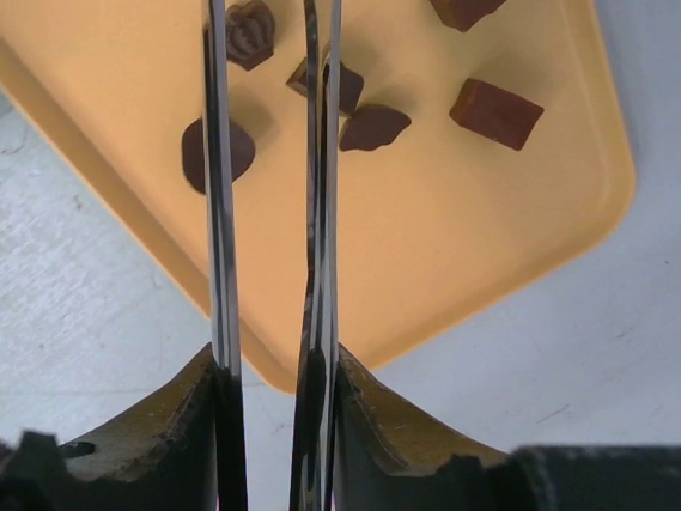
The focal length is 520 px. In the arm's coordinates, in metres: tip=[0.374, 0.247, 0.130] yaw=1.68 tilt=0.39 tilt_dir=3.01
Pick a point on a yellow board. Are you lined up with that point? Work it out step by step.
Yellow board: pixel (469, 214)
Where the gripper would land: (250, 206)
Offset right in the image ~ 0.114 m
Offset up in the image ~ -0.012 m
Image right, in the arm's axes = (cos(yaw), sin(yaw)) = (cos(1.68), sin(1.68)) = (-0.109, 0.994)
Image up, in the arm's axes = (-sin(yaw), cos(yaw)) = (-0.994, -0.109)
Move = offset right * image right + offset up * image up = 0.114 * (-0.109, 0.994) + (-0.012) * (-0.994, -0.109) = (0.000, 0.115) m
New position = tip + move = (0.374, 0.247) + (0.000, 0.115) = (0.374, 0.362) m
Distance to move = sqrt(0.000**2 + 0.115**2) = 0.115 m
Lined up (within 0.02 m)? 0.115 >= 0.02, so no
